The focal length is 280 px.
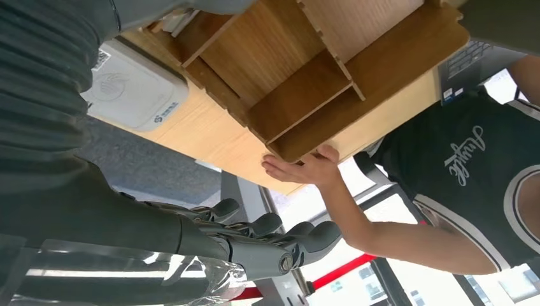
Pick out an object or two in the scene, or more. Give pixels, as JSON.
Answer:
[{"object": "white card reader", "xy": [134, 89]}, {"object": "wooden compartment box", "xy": [305, 83]}, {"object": "light wooden desk", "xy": [210, 143]}]

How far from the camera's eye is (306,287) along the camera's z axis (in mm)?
1541

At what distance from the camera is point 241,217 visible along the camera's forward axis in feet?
4.592
